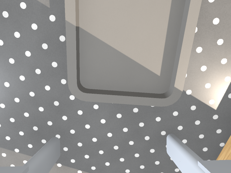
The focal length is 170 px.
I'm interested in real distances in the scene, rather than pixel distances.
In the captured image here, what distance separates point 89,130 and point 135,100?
0.170 feet

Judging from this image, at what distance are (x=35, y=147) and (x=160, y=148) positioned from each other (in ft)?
0.36

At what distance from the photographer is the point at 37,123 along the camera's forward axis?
144 millimetres

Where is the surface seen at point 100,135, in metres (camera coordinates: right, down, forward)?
(-0.013, 0.042, 0.146)

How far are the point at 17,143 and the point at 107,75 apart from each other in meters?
0.10

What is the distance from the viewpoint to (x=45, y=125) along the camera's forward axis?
14.4cm

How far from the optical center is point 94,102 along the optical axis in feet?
0.44

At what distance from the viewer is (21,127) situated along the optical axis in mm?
146

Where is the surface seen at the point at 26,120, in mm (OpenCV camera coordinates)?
(-75, 29, 143)

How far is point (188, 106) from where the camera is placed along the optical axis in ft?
0.44

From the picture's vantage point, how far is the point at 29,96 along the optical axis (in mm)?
135

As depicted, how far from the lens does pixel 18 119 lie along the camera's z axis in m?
0.14

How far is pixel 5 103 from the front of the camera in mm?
138

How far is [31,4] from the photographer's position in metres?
0.11

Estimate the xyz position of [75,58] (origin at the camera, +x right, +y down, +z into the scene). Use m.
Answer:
(-0.026, -0.018, 0.112)

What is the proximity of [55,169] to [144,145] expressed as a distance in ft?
0.29
